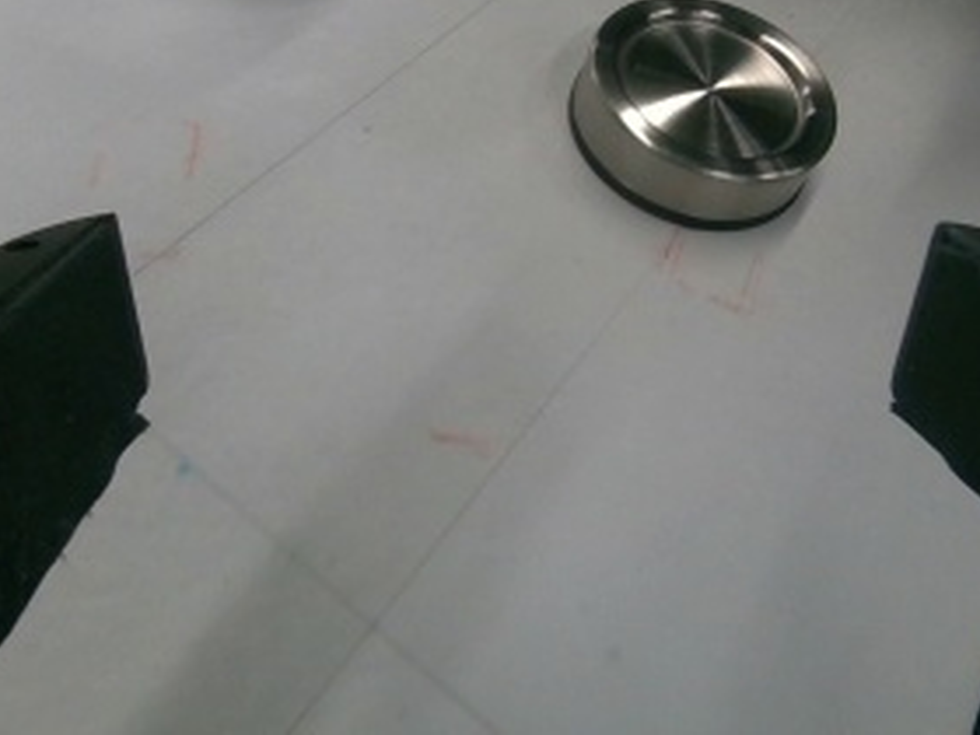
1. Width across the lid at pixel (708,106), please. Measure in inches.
roughly 2.7 inches
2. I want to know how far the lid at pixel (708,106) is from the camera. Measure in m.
The depth is 0.206 metres.
